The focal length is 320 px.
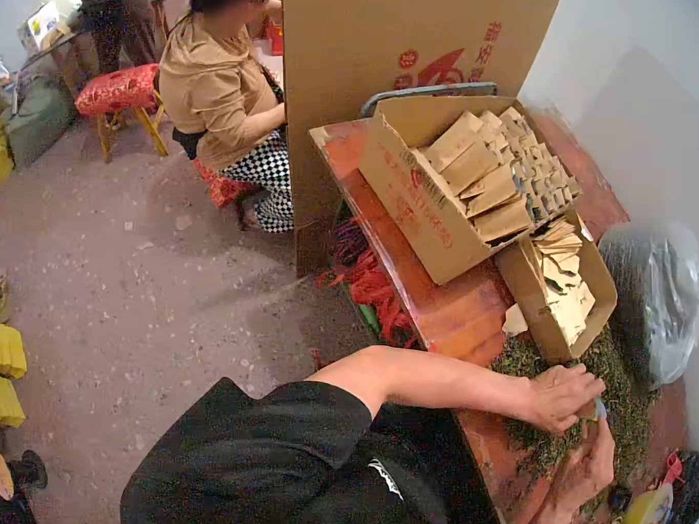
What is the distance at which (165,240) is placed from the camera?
4.068 feet

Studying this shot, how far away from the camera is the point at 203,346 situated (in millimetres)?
1101

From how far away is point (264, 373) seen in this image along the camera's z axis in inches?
43.55

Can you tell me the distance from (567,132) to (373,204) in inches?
36.42

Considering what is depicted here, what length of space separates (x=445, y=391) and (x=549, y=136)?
1.04m

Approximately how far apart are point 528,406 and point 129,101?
1672 mm

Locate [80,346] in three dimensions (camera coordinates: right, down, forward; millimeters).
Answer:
(-1169, 351, 962)

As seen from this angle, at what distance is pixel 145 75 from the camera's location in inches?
38.67

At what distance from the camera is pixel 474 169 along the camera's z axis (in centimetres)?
51.2

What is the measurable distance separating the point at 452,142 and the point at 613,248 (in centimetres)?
47.6

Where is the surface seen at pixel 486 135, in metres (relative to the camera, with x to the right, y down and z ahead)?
(0.249, -0.229, 0.498)

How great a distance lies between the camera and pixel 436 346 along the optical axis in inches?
17.34

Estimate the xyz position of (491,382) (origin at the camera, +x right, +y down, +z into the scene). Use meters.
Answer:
(0.180, 0.147, 0.345)

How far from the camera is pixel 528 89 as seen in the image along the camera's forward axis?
0.81 m

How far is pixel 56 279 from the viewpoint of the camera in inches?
41.81

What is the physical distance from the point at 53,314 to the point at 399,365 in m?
1.60

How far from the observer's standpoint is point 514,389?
0.34 metres

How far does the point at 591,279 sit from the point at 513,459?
1.262ft
